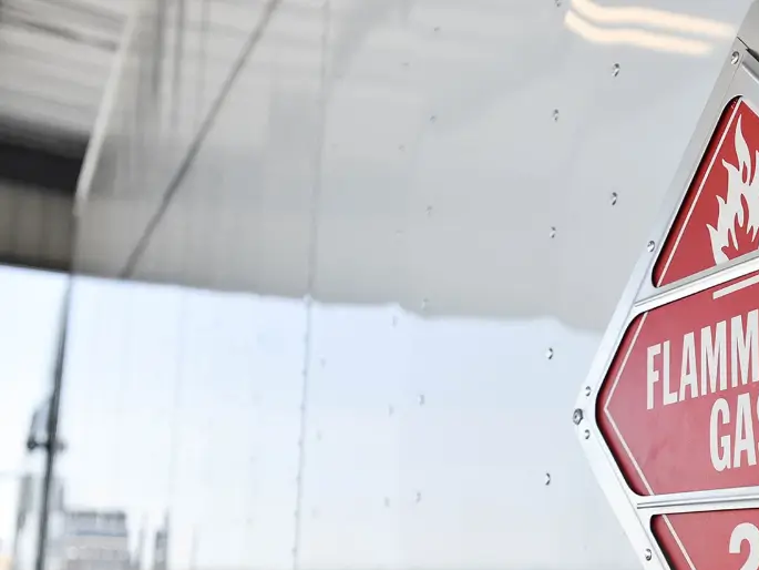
Please report the distance between the lens and the number 2. Use cm. -> 91.7
Please report the distance between the lens and the white flame icon. Use cm. -> 94.8
Please report the distance between the lens and the spot at [584, 175]. Use cm. -> 112.4
Please report the distance between the lens and the spot at [654, 552]. Use cm. -> 98.6
Please report the distance between the lens and the spot at [635, 161]. Use cm. -> 106.1
Please report the distance between the lens and the spot at [678, 254]. Use cm. -> 100.0
How far is it from the number 2 near [748, 565] over to the white flame icon near [746, 204] (cm)? -> 21.7
